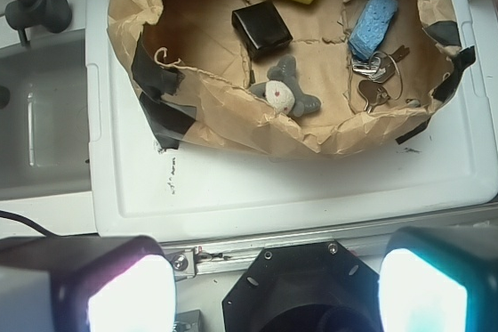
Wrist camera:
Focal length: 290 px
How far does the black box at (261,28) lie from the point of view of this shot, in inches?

It's about 10.8 inches away.

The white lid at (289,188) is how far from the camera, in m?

I'd estimate 0.287 metres.

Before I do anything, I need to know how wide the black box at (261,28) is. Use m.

0.040 metres wide.

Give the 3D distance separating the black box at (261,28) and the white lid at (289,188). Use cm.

~15.4 centimetres

